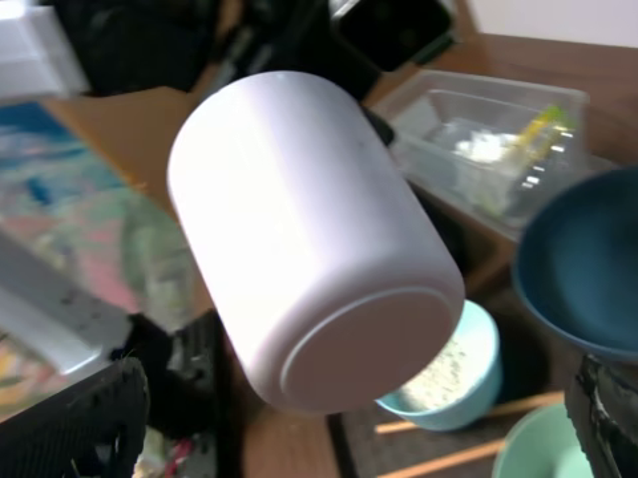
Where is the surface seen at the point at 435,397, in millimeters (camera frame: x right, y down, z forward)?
(103, 141, 375)

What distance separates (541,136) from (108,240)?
0.992m

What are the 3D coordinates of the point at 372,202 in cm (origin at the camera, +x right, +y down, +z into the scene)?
(1.6, -1.0, 12.2)

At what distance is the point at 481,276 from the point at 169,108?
796mm

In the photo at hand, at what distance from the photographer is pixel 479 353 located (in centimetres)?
37.1

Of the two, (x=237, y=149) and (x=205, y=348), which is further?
(x=205, y=348)

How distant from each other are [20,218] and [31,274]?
29.47 inches

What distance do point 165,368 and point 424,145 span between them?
1.319ft

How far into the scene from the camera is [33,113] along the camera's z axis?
38.90 inches

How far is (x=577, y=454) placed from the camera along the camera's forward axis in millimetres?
281

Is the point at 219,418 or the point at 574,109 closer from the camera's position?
the point at 574,109

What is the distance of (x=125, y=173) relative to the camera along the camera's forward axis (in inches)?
40.69

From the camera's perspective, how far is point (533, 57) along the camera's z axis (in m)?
0.728

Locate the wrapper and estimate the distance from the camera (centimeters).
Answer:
[536, 128], 44.5 centimeters

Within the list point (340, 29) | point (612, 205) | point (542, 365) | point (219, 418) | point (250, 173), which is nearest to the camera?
point (250, 173)

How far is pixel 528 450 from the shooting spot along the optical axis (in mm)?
280

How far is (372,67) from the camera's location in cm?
20.4

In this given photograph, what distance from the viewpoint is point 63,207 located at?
104.1cm
